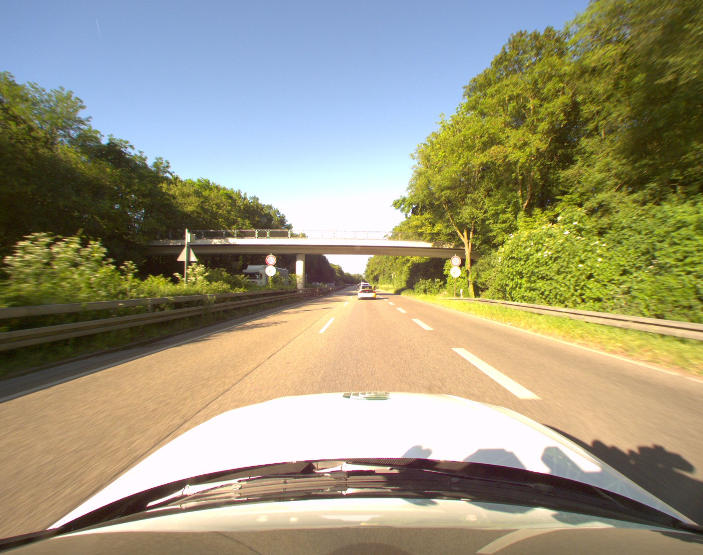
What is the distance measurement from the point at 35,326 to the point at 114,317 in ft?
5.62

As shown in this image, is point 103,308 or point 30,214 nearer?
point 103,308

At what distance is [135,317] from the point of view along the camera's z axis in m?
8.05

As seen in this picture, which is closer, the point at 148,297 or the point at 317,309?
the point at 148,297

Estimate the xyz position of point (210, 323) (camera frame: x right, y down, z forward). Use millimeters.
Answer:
(-5601, 1807, 11664)

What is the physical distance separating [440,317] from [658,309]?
23.5ft

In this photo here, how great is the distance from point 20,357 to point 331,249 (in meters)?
28.1

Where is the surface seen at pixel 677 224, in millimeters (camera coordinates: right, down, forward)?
(9254, -1470, 7822)

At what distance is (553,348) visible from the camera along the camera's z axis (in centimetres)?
662

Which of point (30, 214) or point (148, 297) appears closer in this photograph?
point (148, 297)

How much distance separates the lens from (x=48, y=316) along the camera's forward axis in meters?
6.42

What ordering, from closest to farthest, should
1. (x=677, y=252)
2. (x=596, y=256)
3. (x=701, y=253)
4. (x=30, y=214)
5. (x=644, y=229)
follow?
(x=701, y=253), (x=677, y=252), (x=644, y=229), (x=596, y=256), (x=30, y=214)

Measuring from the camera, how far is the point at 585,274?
1058 cm

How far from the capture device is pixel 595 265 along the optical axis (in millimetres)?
10764

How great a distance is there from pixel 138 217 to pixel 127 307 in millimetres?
25462

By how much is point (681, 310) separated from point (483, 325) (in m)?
5.15

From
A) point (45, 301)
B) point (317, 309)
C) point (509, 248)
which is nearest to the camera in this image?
point (45, 301)

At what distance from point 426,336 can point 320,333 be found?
3.33m

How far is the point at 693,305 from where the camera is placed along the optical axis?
7454 mm

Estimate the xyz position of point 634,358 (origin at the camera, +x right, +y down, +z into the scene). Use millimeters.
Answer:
(5674, 1605, 5525)

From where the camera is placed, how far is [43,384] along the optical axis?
15.7 ft

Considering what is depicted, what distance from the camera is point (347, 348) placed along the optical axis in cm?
703

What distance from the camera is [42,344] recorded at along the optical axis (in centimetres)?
585
